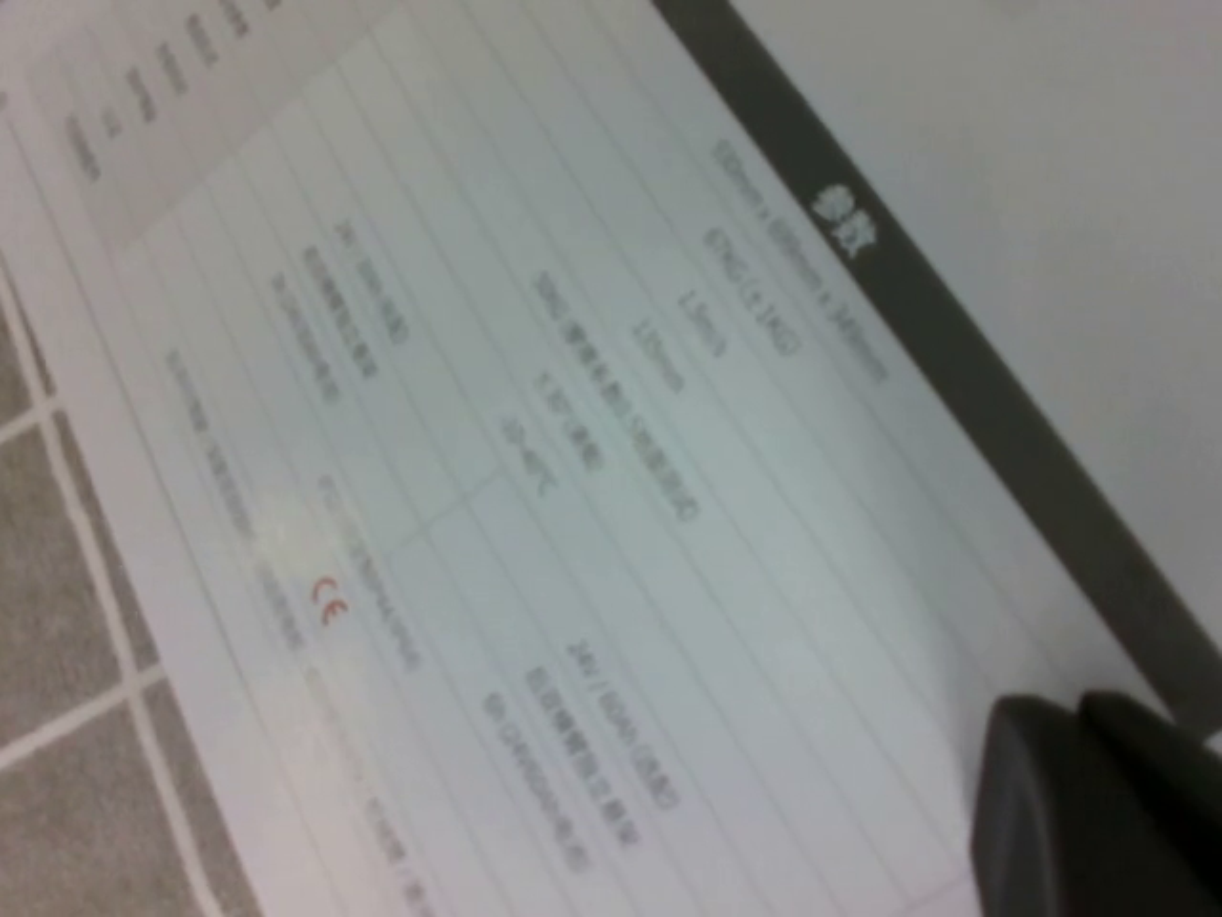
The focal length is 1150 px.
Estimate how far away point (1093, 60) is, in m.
0.116
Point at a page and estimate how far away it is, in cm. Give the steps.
Location: (592, 568)
Edges: (88, 458), (1072, 458)
Size in the image = 1072 - 88 = 984 px
Real size: about 11.7 cm
Depth = focal length * real size / size in the image = 1150 * 11.7 / 984 = 13.7 cm
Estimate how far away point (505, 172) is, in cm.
13.4
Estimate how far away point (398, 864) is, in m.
0.134
